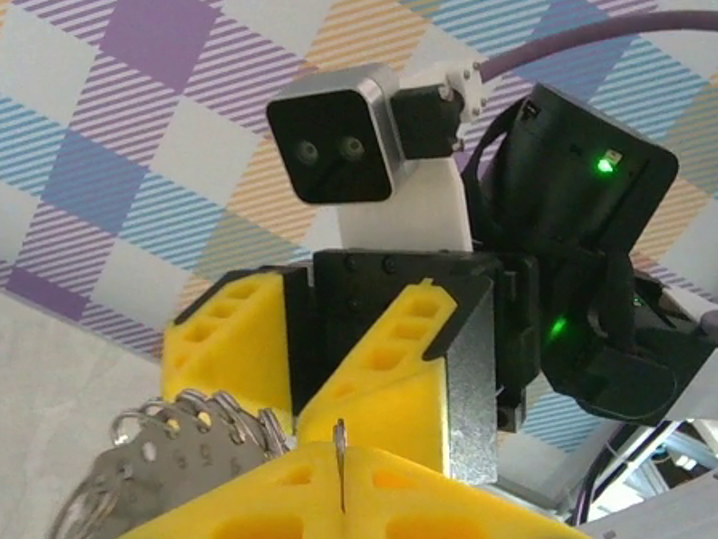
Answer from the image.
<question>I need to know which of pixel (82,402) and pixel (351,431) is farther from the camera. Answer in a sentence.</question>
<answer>Pixel (82,402) sits farther back.</answer>
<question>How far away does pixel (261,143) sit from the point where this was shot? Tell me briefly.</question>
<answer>About 62.7 centimetres.</answer>
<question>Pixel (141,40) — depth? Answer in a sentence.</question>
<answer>The camera is 57.9 centimetres from pixel (141,40).</answer>
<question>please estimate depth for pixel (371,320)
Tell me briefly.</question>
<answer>Depth: 22.4 centimetres.</answer>
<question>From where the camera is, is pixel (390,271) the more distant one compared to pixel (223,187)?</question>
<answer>no</answer>
